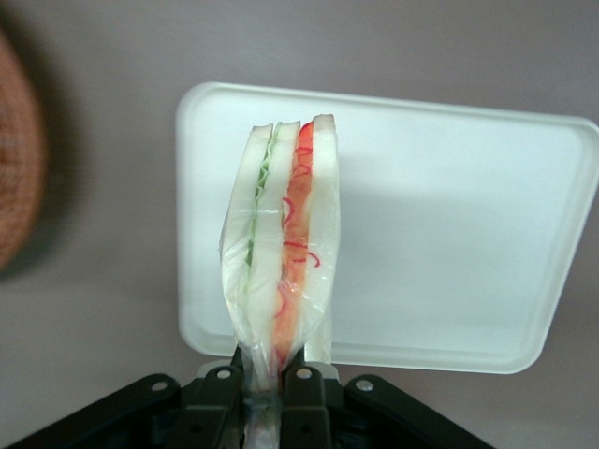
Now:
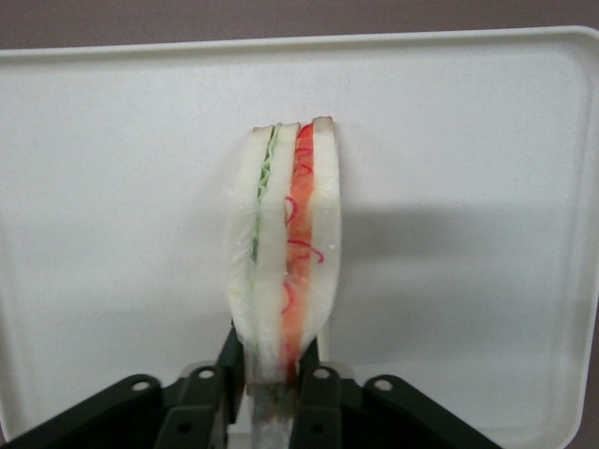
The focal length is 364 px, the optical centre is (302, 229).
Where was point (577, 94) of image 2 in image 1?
[579, 157]
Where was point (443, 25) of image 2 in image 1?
[509, 105]
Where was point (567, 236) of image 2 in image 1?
[557, 241]
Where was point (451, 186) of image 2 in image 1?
[495, 202]
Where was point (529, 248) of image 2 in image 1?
[533, 245]
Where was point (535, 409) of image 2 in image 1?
[517, 344]
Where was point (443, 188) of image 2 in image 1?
[489, 203]
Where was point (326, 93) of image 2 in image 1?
[431, 136]
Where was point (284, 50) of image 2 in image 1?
[411, 106]
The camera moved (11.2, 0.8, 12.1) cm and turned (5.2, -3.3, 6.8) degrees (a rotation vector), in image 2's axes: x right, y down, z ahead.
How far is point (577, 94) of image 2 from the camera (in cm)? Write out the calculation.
In image 1: (579, 157)
Lens distortion: small
Corrected for the turn = (579, 157) rotated by (-5.2, 3.3, -6.8) degrees = (599, 154)
Shift in y = 154 - 94 = 60 px
Pixels from centre = 154 - 229 = -75 px
Depth = (focal length × move down - pixels from centre × move ahead) / shift = (364 × 0.8 - (-75) × 12.1) / 60 = (291.2 - (-907.5)) / 60 = 1198.7 / 60 = 20.0 cm
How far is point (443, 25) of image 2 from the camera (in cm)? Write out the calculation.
In image 1: (509, 105)
Lens distortion: small
Corrected for the turn = (509, 105) rotated by (-5.2, 3.3, -6.8) degrees = (516, 113)
Shift in y = 113 - 25 = 88 px
Pixels from centre = 113 - 229 = -116 px
Depth = (focal length × move down - pixels from centre × move ahead) / shift = (364 × 0.8 - (-116) × 12.1) / 88 = (291.2 - (-1403.6)) / 88 = 1694.8 / 88 = 19.3 cm
